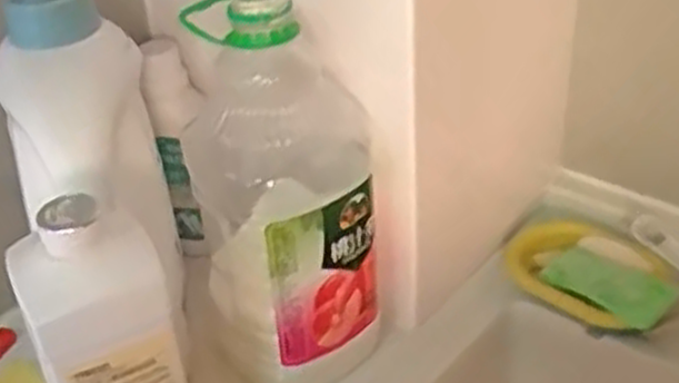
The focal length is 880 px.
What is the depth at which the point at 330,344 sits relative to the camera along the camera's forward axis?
0.635 metres

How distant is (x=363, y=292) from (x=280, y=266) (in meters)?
0.086

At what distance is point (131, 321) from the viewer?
18.34 inches

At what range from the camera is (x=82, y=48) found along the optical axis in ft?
1.911

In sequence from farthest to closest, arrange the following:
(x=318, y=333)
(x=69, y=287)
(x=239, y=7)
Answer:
1. (x=318, y=333)
2. (x=239, y=7)
3. (x=69, y=287)

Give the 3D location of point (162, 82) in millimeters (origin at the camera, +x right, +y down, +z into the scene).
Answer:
(-143, -88, 702)

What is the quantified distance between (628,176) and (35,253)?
522mm

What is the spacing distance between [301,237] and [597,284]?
0.869 feet

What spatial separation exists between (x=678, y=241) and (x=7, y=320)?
1.863 feet

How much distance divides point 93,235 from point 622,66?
1.618ft

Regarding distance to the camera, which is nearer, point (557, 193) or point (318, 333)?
point (318, 333)

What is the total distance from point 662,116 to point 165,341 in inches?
18.76

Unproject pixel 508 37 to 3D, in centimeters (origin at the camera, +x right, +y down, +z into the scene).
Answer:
(12.3, -11.3, 64.4)

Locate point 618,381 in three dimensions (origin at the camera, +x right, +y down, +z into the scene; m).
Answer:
(0.210, 0.143, 0.674)

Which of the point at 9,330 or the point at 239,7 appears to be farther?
the point at 9,330

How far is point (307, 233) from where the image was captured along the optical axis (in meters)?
0.569

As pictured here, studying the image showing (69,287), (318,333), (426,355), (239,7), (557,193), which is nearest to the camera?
(69,287)

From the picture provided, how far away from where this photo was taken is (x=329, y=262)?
0.594 metres

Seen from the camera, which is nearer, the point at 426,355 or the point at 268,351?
the point at 268,351

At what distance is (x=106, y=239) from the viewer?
0.461 meters

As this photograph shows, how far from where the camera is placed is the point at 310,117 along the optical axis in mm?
595

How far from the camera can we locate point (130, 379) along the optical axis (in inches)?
19.40

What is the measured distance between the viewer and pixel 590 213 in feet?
2.517
